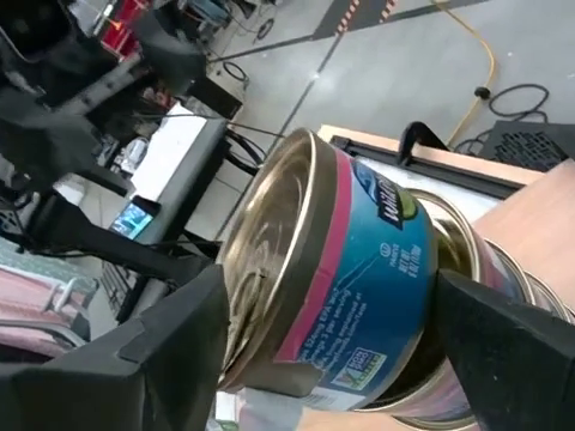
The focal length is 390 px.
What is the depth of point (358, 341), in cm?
9.9
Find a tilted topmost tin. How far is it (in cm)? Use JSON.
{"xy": [321, 275], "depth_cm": 9.3}
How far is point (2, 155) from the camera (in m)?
0.250
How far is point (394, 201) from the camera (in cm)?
11.0
